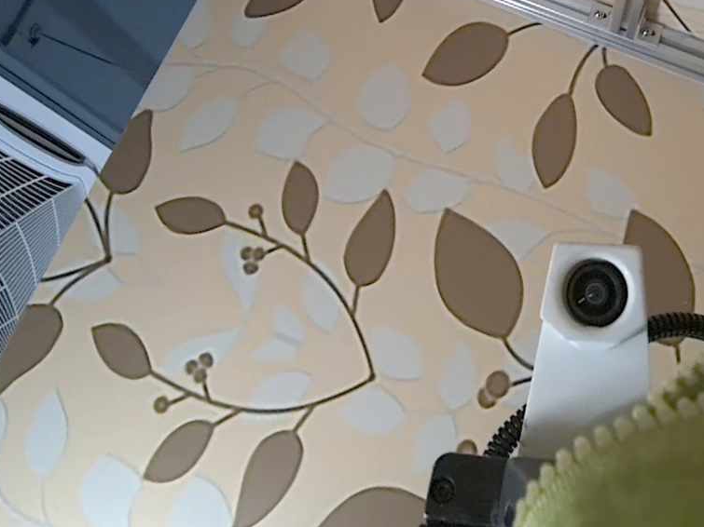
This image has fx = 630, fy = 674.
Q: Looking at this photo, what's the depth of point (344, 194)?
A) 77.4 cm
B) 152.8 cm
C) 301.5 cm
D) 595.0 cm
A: A
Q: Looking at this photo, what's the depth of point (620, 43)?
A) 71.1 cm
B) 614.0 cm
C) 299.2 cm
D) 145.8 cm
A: A
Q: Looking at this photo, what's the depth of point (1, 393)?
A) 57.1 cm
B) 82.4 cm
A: B
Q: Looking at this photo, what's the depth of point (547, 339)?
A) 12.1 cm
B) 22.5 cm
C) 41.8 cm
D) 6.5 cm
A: B
